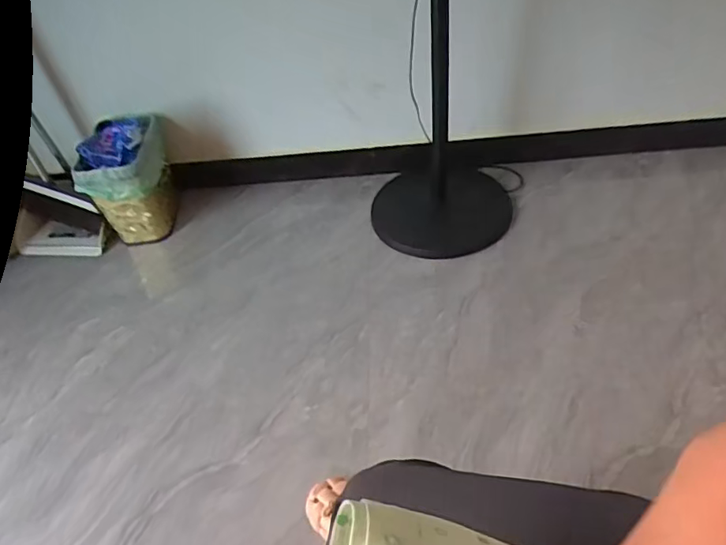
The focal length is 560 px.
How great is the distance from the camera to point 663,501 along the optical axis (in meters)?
0.258

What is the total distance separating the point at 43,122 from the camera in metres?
1.375

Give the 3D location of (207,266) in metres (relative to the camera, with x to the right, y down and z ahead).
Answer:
(-0.410, -0.016, 1.463)

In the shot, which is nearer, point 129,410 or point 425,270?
point 129,410

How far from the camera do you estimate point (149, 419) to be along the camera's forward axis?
3.748ft

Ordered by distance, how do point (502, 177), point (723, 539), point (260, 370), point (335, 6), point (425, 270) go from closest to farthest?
point (723, 539)
point (335, 6)
point (260, 370)
point (425, 270)
point (502, 177)

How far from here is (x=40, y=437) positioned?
113.7cm

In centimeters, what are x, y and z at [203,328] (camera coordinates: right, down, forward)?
(-37.3, 13.1, 130.4)

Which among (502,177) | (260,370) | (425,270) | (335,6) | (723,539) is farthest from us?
(502,177)

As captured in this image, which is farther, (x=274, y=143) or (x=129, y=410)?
(x=274, y=143)

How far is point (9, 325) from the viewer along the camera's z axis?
130.1cm

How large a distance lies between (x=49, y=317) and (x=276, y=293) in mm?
550

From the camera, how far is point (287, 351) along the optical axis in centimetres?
125.9

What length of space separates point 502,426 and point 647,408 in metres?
0.297

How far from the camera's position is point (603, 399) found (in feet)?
3.654

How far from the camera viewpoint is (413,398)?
1.115 meters

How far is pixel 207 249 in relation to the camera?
1.483 m

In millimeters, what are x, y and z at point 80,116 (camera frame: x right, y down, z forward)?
(-720, -397, 1415)

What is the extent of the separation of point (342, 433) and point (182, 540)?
0.333m

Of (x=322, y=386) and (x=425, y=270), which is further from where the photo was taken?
(x=425, y=270)

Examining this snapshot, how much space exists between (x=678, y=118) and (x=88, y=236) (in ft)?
5.481

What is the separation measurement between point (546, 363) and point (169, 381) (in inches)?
31.36

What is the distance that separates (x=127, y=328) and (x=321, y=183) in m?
0.665
